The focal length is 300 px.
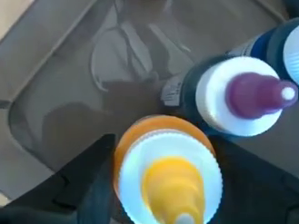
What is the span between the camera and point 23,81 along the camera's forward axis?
0.19m

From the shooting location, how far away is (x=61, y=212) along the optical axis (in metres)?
0.06

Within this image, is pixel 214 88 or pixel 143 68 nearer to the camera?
pixel 214 88

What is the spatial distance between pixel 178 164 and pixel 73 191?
27 mm

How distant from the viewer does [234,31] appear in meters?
0.20

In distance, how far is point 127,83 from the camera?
0.20 m

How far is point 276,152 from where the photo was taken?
0.674 ft

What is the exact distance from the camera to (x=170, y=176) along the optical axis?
0.07 meters

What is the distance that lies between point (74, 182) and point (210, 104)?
52 millimetres

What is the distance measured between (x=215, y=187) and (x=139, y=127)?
0.03m

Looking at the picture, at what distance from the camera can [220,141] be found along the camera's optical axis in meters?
0.10

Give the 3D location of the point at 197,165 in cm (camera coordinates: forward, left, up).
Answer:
(8.2, -1.3, -1.5)

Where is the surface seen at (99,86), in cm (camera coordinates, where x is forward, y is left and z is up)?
(19.5, 3.3, 1.7)

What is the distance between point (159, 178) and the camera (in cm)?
7.3

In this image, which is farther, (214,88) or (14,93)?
(14,93)

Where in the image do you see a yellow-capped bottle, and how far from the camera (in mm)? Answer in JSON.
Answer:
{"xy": [167, 174], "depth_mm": 73}

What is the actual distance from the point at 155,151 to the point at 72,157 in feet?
0.41

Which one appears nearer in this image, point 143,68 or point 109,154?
point 109,154
